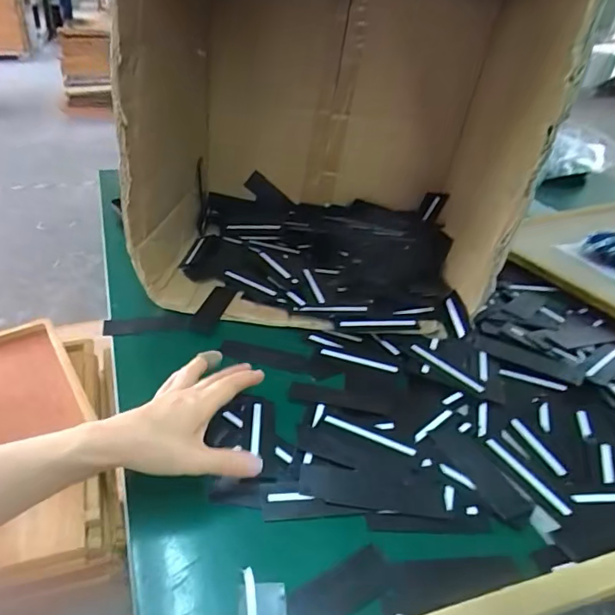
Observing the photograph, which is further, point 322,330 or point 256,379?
point 322,330

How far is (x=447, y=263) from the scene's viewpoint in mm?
646

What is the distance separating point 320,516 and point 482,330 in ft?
1.09

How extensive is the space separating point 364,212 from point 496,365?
0.31m

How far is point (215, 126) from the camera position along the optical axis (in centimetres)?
73.4

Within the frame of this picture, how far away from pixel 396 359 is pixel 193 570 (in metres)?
0.31

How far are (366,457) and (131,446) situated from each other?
19.9 cm

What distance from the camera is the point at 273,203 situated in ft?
2.59

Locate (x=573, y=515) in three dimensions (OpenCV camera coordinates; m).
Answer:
(0.201, 0.164, 0.398)

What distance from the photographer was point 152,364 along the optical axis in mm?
520

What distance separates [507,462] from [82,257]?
2199 mm

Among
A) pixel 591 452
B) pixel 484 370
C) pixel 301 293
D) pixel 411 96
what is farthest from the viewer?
pixel 411 96

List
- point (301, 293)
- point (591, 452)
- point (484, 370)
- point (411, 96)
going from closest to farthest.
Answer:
point (591, 452)
point (484, 370)
point (301, 293)
point (411, 96)

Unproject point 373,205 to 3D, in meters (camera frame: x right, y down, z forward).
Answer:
(0.090, -0.148, 0.757)

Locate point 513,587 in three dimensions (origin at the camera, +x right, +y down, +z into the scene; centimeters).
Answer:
(12.8, 18.1, 31.7)

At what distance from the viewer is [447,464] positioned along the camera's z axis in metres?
0.41

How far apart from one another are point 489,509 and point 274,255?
16.40 inches

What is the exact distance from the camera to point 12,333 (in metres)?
1.00

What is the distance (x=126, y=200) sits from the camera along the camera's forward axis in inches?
19.84

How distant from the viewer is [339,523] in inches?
14.07

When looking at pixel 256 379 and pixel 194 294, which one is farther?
pixel 194 294

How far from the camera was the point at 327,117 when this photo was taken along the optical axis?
0.73 metres

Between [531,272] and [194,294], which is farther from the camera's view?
[531,272]
